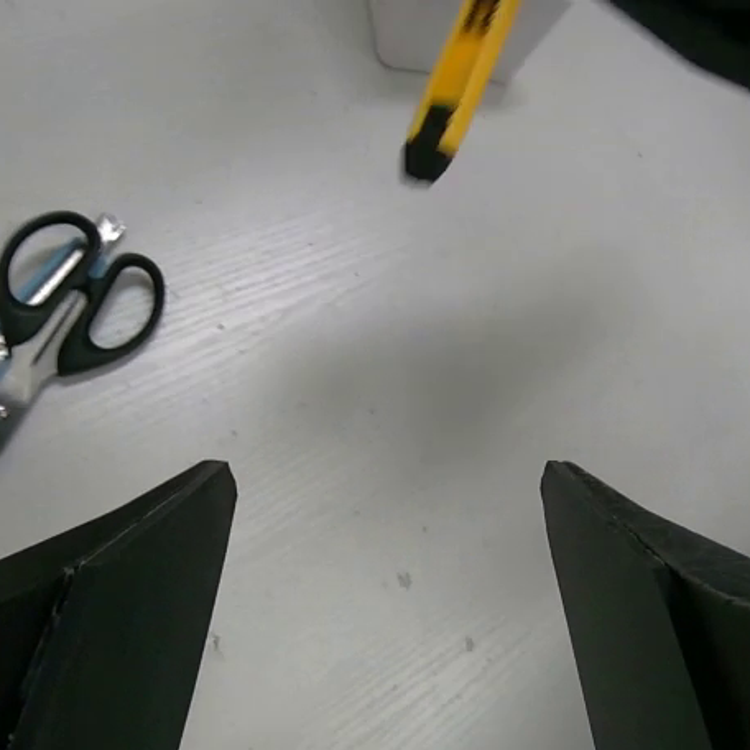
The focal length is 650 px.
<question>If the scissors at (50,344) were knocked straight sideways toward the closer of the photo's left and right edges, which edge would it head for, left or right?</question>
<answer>left</answer>
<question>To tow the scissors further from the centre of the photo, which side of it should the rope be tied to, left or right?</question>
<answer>left</answer>
